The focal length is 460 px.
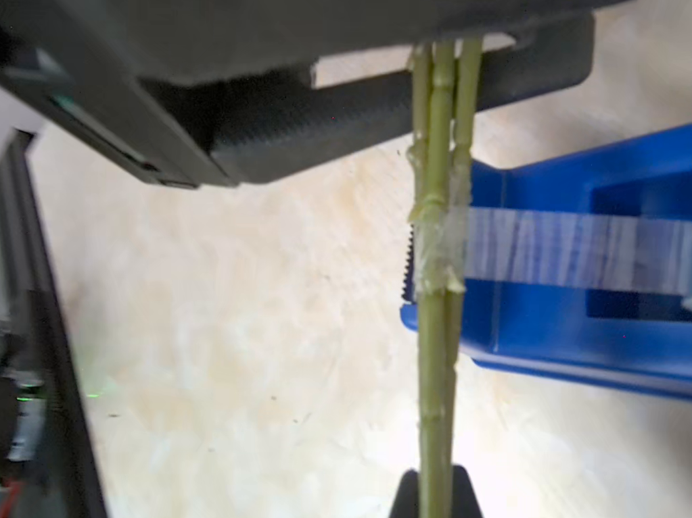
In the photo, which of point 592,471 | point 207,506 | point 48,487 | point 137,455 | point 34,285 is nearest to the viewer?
point 592,471

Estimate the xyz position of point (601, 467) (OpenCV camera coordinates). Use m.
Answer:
(0.082, 0.062, 0.134)

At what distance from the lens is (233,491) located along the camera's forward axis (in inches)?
9.45

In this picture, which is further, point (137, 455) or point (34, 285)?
point (34, 285)

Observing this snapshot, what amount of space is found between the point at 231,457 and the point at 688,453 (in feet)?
0.662

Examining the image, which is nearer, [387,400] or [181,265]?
[387,400]

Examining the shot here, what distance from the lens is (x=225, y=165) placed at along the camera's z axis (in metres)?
0.100

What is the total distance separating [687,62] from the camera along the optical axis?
0.136 metres

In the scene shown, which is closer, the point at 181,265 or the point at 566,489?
the point at 566,489

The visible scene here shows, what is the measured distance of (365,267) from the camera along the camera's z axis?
21.3cm

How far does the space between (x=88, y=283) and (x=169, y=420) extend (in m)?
0.147

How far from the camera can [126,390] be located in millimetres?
317

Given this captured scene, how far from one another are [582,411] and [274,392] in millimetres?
145

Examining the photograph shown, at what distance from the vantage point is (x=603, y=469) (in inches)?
5.27

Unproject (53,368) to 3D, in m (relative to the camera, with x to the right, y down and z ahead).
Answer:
(-0.196, 0.070, 0.368)

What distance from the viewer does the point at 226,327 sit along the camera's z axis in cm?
26.8

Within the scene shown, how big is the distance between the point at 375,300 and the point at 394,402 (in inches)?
1.64

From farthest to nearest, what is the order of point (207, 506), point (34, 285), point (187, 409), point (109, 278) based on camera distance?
point (34, 285), point (109, 278), point (187, 409), point (207, 506)

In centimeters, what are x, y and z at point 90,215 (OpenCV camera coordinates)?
(-19.2, -3.3, 40.3)

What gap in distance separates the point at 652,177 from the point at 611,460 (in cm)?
9.0

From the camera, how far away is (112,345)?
1.113ft

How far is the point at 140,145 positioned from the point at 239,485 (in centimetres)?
18.7

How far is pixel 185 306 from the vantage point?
29.7 cm
